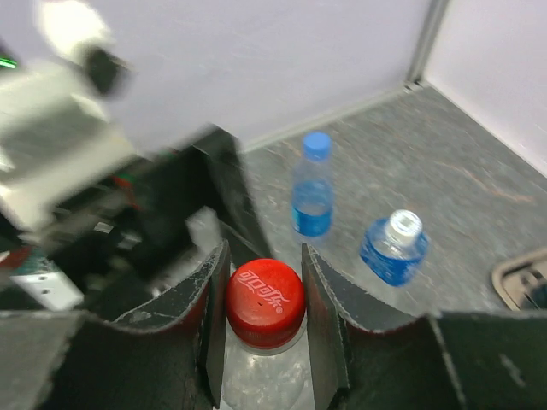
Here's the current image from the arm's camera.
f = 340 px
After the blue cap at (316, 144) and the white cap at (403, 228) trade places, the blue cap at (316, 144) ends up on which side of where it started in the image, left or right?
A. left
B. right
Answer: B
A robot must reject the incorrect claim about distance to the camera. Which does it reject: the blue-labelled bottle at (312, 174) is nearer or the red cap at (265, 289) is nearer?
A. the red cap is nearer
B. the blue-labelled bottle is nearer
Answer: B
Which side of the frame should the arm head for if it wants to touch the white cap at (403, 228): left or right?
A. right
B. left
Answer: A
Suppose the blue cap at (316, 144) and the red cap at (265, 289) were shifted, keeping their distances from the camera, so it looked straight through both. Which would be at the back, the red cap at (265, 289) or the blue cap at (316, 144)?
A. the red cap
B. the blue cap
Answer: B
